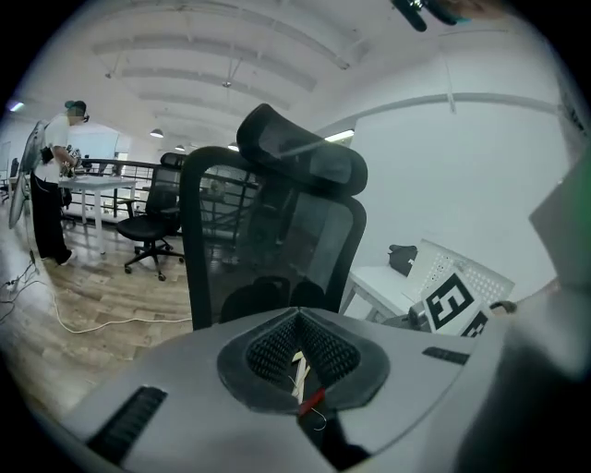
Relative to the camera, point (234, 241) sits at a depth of 26.8 centimetres.
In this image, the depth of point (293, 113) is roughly 309.4 centimetres.
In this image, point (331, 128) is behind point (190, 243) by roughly 150.3 centimetres.
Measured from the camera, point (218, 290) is 25.6 centimetres away.
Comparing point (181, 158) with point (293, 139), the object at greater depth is point (181, 158).
